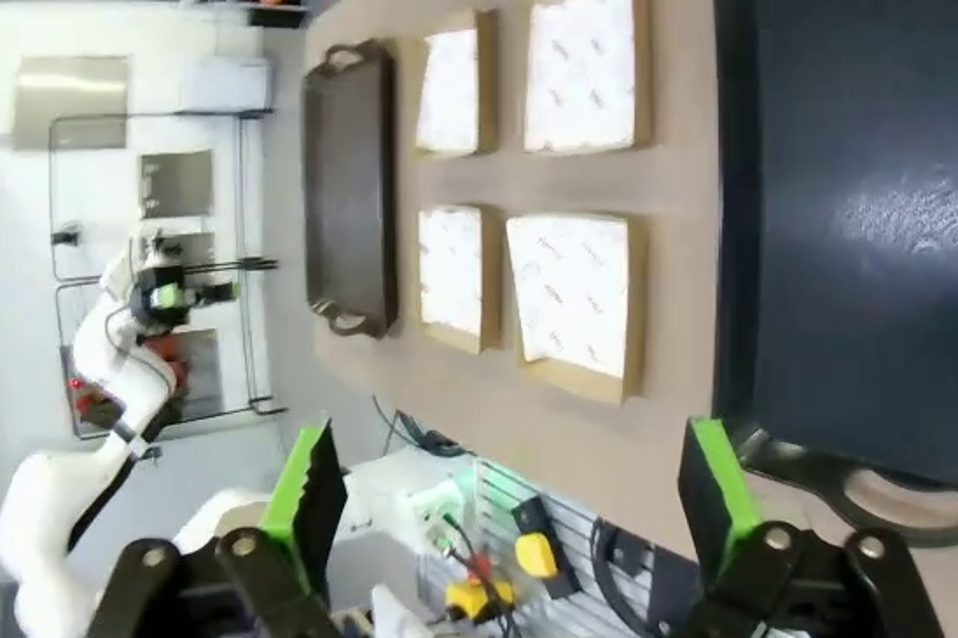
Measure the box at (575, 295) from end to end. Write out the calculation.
True span ~ 14.8 cm
Edges: (573, 393), (578, 216)
Apparent span = sqrt((578 - 573)**2 + (393 - 216)**2) = 177 px
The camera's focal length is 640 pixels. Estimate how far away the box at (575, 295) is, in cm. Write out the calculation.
Distance = focal length * true span / apparent span = 640 * 14.8 / 177 = 53.5 cm
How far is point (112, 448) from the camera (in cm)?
80.8
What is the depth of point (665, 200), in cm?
46.0
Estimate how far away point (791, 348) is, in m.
0.379
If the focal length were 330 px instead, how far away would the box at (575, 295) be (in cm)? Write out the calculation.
Distance = focal length * true span / apparent span = 330 * 14.8 / 177 = 27.6 cm
